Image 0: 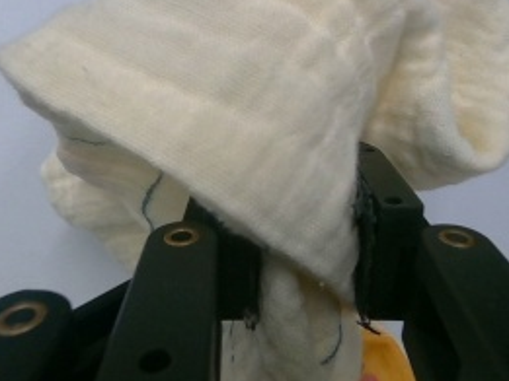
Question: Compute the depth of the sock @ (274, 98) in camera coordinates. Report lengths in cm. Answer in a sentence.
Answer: The camera is 8.2 centimeters from the sock @ (274, 98).

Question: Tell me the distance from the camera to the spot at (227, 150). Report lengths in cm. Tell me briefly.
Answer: Estimated at 7.9 centimeters.

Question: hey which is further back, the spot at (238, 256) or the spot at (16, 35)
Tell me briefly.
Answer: The spot at (16, 35).

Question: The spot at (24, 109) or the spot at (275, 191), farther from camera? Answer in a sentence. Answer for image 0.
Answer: The spot at (24, 109) is further.

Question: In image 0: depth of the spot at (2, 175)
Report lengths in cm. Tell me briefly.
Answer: 21.1 centimeters from the camera.

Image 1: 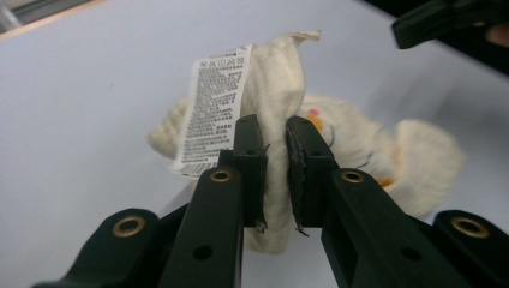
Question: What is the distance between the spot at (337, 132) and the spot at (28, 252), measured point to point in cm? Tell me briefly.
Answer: approx 22.0 centimeters

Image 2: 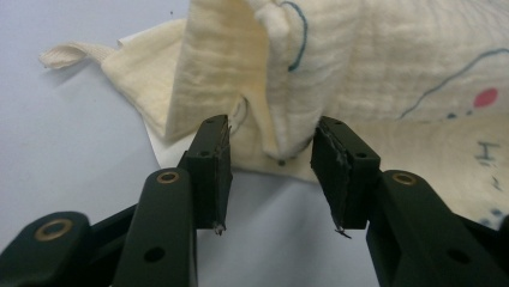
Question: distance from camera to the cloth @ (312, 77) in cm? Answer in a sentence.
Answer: It's about 8.7 centimeters away.

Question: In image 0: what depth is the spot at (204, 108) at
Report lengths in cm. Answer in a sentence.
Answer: The camera is 8.0 centimeters from the spot at (204, 108).

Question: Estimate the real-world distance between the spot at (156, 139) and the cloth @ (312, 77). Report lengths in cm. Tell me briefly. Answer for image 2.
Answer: Somewhere around 7.4 centimeters.

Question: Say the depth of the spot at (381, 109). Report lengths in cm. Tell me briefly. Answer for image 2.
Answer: 10.8 centimeters.

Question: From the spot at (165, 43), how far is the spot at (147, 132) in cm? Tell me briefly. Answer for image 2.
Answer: roughly 4.4 centimeters

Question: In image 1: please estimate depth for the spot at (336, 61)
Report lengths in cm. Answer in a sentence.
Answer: That's 31.1 centimeters.

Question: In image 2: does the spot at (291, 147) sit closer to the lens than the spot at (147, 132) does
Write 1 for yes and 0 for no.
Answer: 1

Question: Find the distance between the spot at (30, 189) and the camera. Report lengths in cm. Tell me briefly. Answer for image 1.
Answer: Roughly 20.0 centimeters from the viewpoint.

